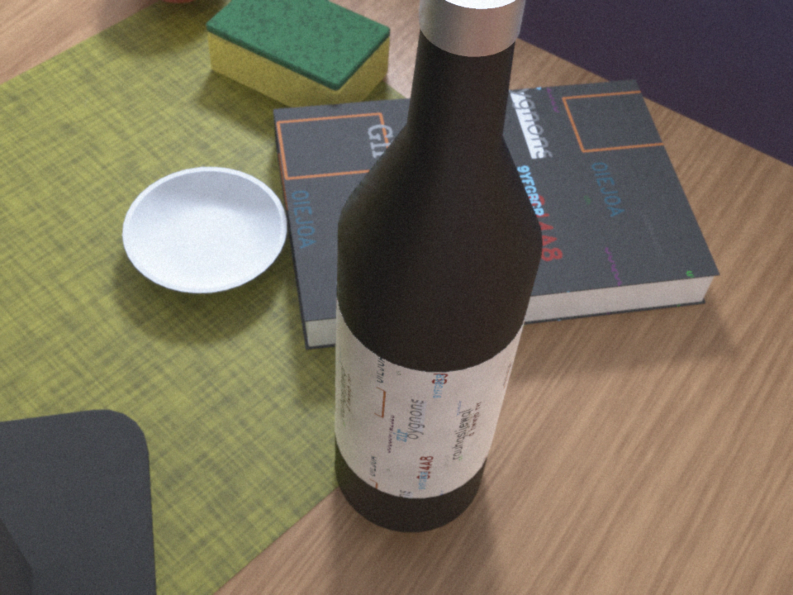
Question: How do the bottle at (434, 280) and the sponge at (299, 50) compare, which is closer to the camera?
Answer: The bottle.

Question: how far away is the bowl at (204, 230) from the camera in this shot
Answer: Maybe 61.6cm.

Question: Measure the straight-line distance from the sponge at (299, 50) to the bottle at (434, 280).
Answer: About 34.3cm, straight-line.

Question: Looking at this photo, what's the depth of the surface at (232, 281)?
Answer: Roughly 58.9cm.

